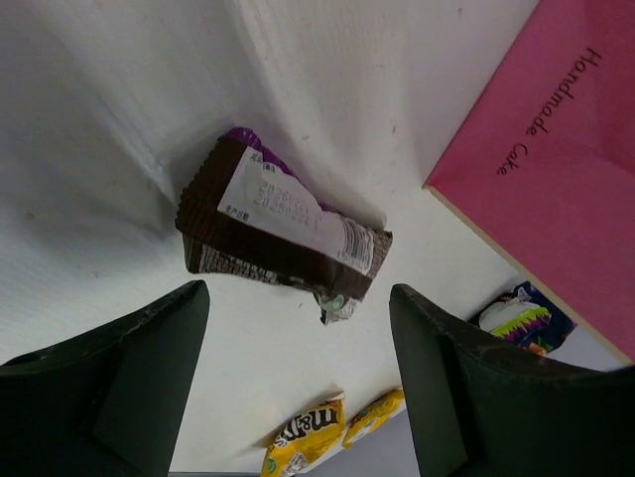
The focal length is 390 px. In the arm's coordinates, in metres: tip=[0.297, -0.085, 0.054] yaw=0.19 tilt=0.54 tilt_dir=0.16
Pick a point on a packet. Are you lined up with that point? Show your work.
Packet: at (316, 429)
Going straight down, the gripper lands at: (296, 286)
Offset right in the picture ≈ 0.017 m
Offset up in the picture ≈ -0.311 m
Picture right, in the arm's axes = (cos(yaw), sin(yaw)) = (cos(0.19), sin(0.19)) = (0.982, 0.189)
Picture up, in the arm's axes = (-sin(yaw), cos(yaw)) = (-0.189, 0.982)
Move = offset right · picture right + offset up · picture up = 0.017 · (0.982, 0.189) + (-0.311) · (-0.189, 0.982) = (0.075, -0.302) m
Target = tip + move = (0.297, -0.085) + (0.075, -0.302) = (0.372, -0.387) m
Distance to move = √(0.075² + (-0.302)²) = 0.311 m
Lined up (within 0.02 m)? 0.311 ≥ 0.02, so no
